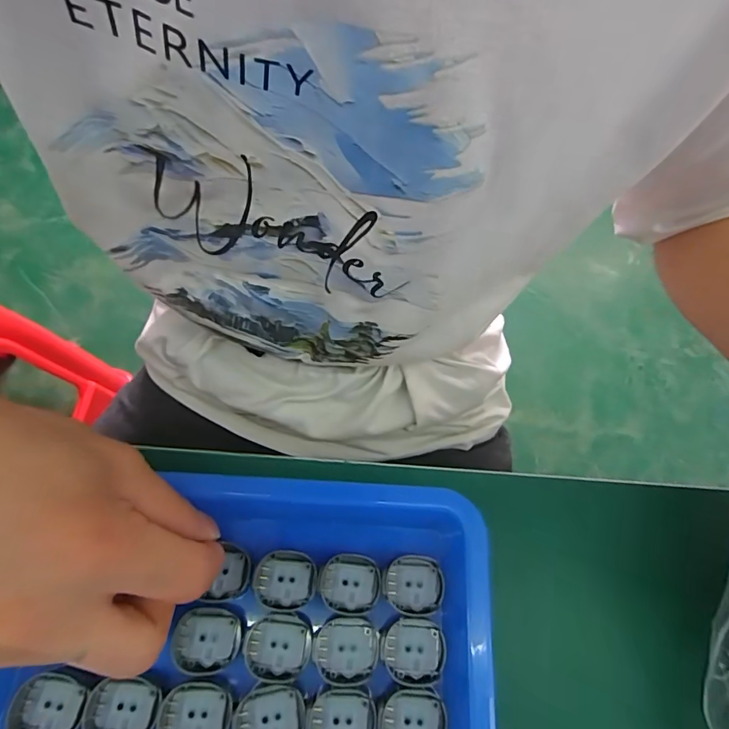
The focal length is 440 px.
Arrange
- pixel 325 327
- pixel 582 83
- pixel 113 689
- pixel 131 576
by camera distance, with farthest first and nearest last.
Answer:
1. pixel 325 327
2. pixel 113 689
3. pixel 582 83
4. pixel 131 576

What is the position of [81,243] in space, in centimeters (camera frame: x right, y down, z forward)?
(-71.8, -30.4, 114.8)

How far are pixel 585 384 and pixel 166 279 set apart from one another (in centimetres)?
95.4

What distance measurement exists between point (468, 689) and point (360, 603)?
0.182 ft

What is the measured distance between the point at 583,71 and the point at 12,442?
23.5cm

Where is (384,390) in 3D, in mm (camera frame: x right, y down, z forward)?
(16, 20, 343)

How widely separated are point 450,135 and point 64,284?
121.4 centimetres

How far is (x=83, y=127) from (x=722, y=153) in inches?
11.61

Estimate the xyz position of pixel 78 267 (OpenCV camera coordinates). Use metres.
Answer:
(-0.719, -0.243, 1.137)

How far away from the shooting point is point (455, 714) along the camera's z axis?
0.179m

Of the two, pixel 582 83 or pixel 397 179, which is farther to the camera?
pixel 397 179

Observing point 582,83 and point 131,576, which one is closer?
point 131,576

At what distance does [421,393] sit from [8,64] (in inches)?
11.13

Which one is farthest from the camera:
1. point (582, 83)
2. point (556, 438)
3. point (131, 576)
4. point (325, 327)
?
point (556, 438)

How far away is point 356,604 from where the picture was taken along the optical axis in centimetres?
20.1

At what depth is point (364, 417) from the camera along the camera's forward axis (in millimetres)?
344

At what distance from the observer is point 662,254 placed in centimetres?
31.8

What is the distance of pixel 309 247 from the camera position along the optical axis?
0.250 metres

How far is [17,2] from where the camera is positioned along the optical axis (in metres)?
0.157

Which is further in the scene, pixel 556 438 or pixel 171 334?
pixel 556 438

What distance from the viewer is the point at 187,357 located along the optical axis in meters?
0.365

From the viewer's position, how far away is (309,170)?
0.207m

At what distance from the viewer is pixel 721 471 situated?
91.0 cm
